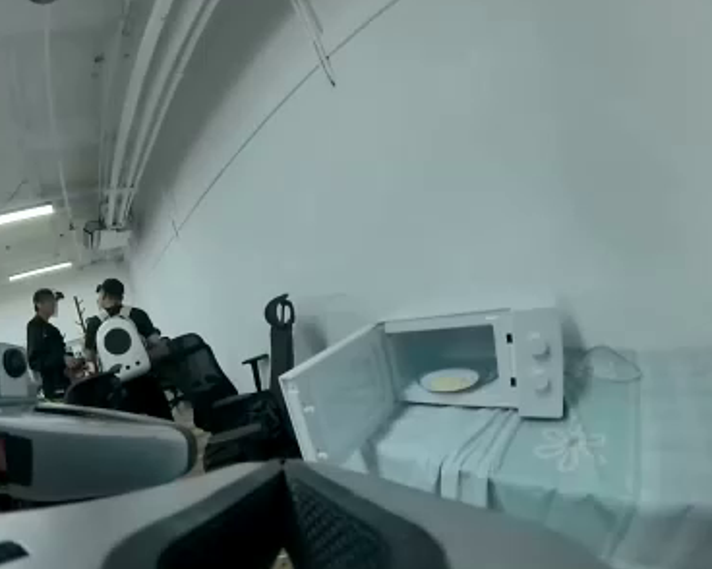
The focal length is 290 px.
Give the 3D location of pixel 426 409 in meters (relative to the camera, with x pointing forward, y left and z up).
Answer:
(0.727, -0.191, -0.316)

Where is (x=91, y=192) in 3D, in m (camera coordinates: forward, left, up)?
(2.659, 3.198, 1.263)

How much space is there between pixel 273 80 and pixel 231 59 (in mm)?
529

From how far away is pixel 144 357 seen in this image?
4.412 feet

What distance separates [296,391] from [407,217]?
82.7 cm

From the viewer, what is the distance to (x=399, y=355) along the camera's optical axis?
0.83m

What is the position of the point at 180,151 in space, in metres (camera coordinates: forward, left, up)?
(2.123, 1.442, 1.189)

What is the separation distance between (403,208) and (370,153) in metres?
0.27

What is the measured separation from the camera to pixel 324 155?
129.5 cm

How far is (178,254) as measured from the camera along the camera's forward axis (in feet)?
8.06

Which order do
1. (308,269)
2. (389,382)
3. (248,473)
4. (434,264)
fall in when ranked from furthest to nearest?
(308,269) > (434,264) > (389,382) > (248,473)

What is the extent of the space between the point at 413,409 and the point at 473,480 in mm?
278

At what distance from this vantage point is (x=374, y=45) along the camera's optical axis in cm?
103.8

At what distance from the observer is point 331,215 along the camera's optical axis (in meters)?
1.33

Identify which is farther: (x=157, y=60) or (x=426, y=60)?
(x=157, y=60)

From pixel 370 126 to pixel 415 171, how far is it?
0.889 ft

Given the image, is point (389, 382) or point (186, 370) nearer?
point (389, 382)

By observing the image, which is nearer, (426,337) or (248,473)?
(248,473)

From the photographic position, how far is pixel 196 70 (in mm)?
1796

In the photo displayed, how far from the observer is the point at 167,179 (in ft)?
7.80

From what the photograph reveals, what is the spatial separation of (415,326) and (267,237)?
1.16 meters

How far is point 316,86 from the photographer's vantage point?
124.3 centimetres

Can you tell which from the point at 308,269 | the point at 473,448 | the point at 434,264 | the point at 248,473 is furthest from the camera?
the point at 308,269
